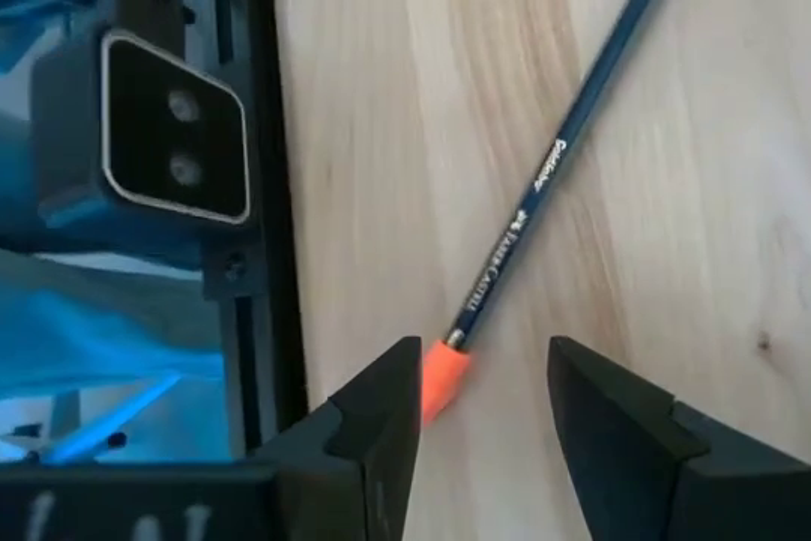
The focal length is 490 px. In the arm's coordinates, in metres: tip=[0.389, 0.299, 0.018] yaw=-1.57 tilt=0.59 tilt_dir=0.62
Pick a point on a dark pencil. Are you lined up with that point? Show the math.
Dark pencil: pixel (545, 181)
Going straight down, the gripper lands at: (513, 349)
Offset right in the image ≈ 0.010 m
Offset up in the image ≈ 0.044 m
Image right, in the arm's axes = (cos(yaw), sin(yaw)) = (cos(-1.57), sin(-1.57)) = (0.001, -1.000)
Image up, in the arm's axes = (-sin(yaw), cos(yaw)) = (1.000, 0.001)
Move = offset right × image right + offset up × image up = 0.010 × (0.001, -1.000) + 0.044 × (1.000, 0.001) = (0.044, -0.010) m
Goal = tip + move = (0.389, 0.299) + (0.044, -0.010) = (0.433, 0.289) m
Length of the move = √(0.044² + (-0.010)²) = 0.045 m
Lined up (within 0.02 m)? 0.045 ≥ 0.02, so no
